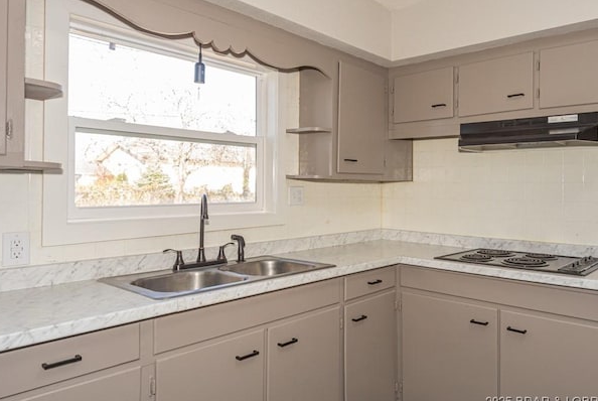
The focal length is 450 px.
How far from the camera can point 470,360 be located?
2.38 meters

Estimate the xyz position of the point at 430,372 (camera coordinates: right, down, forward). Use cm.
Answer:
(75, 97, 254)

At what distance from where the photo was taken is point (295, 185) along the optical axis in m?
2.83

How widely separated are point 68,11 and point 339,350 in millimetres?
1967

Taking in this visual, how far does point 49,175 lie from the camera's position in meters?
1.81

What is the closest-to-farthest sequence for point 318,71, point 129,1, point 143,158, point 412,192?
point 129,1 < point 143,158 < point 318,71 < point 412,192

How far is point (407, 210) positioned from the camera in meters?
3.39

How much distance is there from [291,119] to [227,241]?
88 cm

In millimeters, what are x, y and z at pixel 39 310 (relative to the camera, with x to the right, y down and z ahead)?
(-818, 348, 1438)

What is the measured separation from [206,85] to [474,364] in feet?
6.82

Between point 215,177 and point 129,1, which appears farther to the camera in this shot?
point 215,177

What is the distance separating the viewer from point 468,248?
3041 millimetres

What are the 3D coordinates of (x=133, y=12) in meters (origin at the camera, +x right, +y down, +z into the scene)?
(-0.68, -0.77, 1.86)

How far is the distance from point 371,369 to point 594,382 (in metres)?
1.05

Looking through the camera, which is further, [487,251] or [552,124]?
[487,251]

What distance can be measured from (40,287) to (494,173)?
2.63 meters

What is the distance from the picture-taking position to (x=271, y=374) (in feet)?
6.33

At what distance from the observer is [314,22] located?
8.19 ft

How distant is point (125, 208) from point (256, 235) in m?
0.76

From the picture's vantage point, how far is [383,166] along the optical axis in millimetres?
3087

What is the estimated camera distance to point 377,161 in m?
3.04

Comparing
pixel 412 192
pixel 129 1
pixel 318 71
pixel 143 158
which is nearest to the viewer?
pixel 129 1
